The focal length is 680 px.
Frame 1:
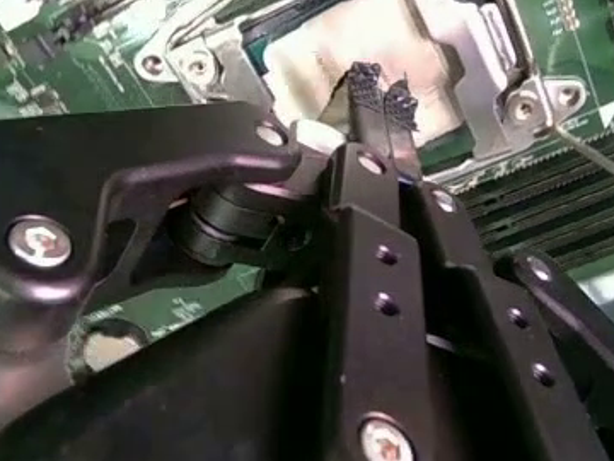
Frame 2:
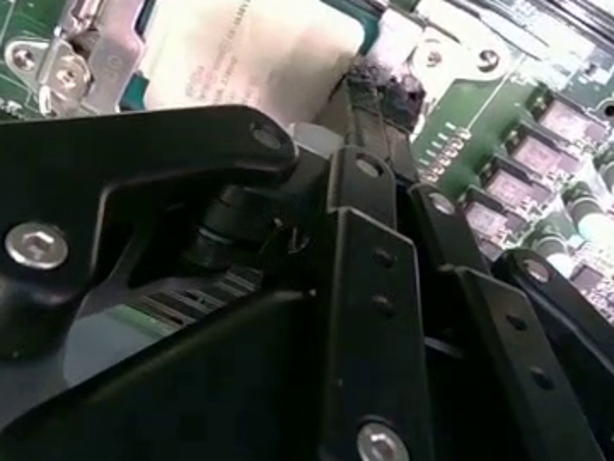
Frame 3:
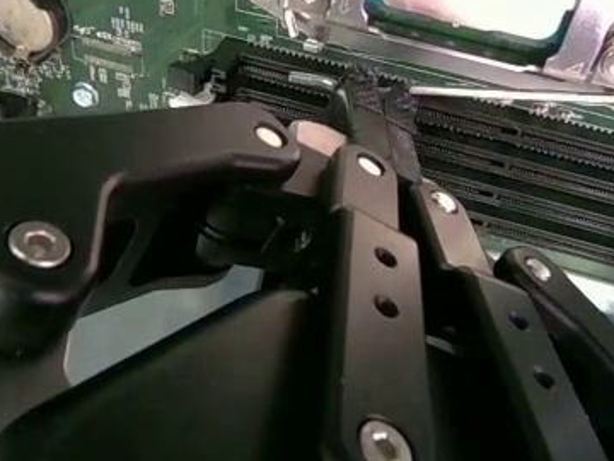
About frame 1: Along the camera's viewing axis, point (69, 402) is 6.3 cm out.
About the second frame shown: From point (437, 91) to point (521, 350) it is 8.0 cm.
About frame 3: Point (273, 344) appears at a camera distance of 8.1 cm.
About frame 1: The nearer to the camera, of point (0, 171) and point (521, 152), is point (0, 171).
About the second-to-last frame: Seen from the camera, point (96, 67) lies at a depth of 15.2 cm.
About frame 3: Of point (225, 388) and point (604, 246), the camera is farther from point (604, 246).
